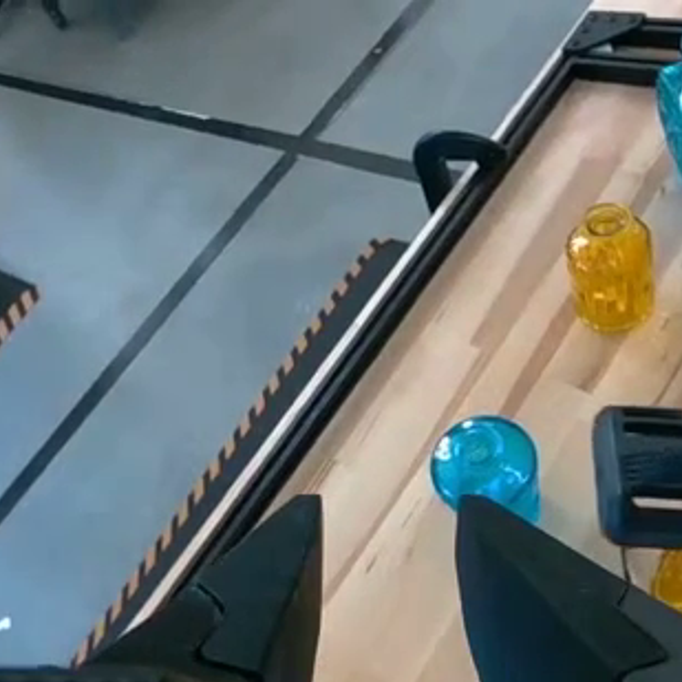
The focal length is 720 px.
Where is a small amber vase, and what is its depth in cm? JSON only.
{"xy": [610, 241], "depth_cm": 50.8}
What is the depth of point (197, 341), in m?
2.03
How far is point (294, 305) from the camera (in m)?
1.96
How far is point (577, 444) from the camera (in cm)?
53.1
